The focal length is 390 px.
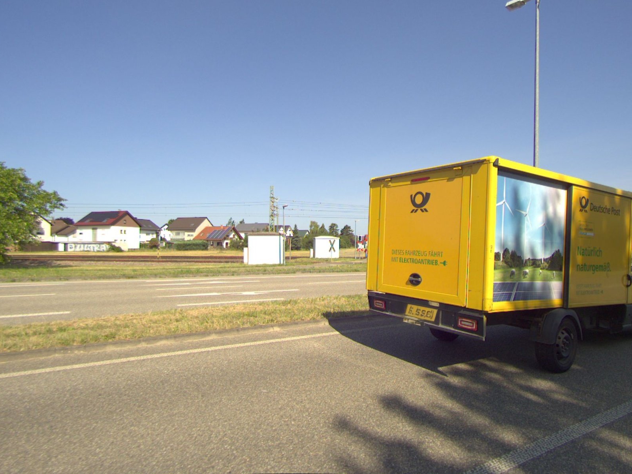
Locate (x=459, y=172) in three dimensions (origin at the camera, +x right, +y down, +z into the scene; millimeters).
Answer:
(1341, -582, 3709)

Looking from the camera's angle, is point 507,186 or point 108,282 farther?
point 108,282

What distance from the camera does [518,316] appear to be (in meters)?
4.17

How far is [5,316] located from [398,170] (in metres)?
8.54

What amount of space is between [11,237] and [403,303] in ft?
95.1

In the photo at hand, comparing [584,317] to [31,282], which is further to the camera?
[31,282]

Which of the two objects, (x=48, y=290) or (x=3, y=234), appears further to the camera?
(x=3, y=234)

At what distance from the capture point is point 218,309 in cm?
819

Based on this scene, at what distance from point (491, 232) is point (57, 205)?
33.5 metres

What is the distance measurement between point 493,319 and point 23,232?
97.1ft

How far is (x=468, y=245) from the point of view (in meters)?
3.81

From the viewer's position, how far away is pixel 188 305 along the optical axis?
9618 mm

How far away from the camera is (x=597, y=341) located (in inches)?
240

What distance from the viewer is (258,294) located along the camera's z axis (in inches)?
472

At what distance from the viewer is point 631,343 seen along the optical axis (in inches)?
238

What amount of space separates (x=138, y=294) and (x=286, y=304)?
5.14 metres

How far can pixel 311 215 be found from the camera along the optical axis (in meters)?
4.40

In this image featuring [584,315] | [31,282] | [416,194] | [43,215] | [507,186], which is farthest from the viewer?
[43,215]

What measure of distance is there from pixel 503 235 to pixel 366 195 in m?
1.55

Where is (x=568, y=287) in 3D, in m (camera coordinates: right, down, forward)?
(3.00, 0.58, 4.77)

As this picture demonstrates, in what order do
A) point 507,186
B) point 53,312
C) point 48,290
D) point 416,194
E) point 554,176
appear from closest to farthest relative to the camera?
point 416,194, point 507,186, point 554,176, point 53,312, point 48,290

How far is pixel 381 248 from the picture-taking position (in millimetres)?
3510

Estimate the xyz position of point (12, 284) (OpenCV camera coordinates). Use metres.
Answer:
(-11.20, 1.67, 13.78)
